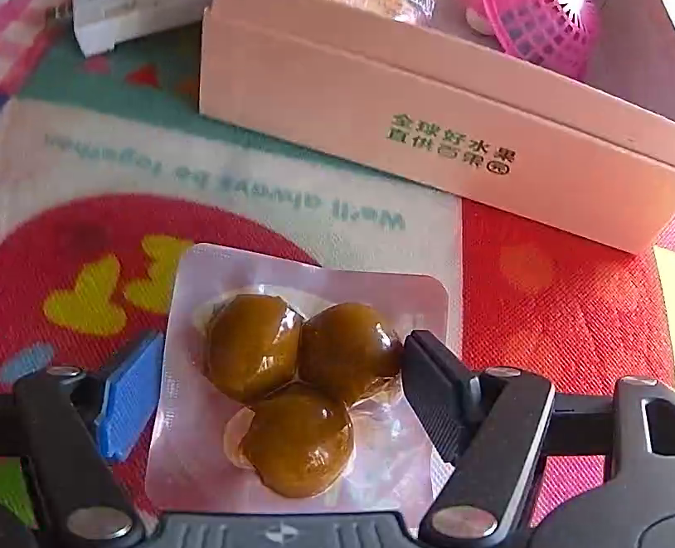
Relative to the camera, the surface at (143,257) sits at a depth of 21 centimeters.
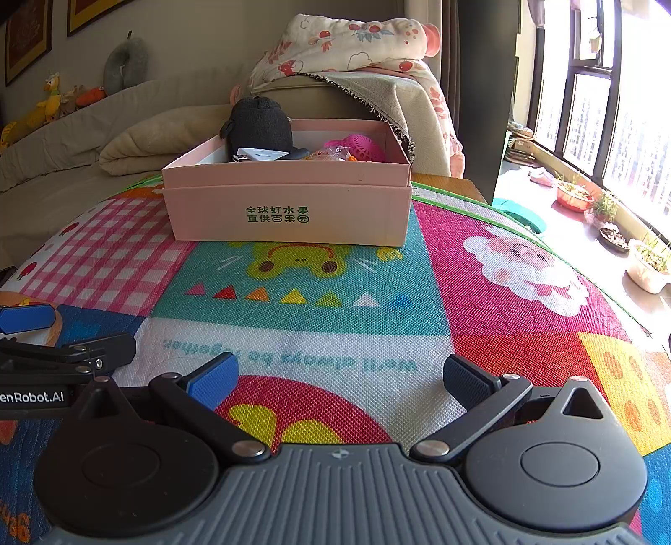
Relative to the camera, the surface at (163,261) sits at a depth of 23 centimeters.
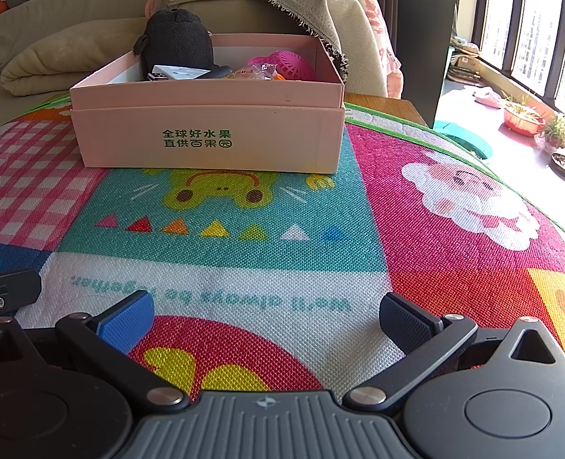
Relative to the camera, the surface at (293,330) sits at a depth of 15 centimeters.
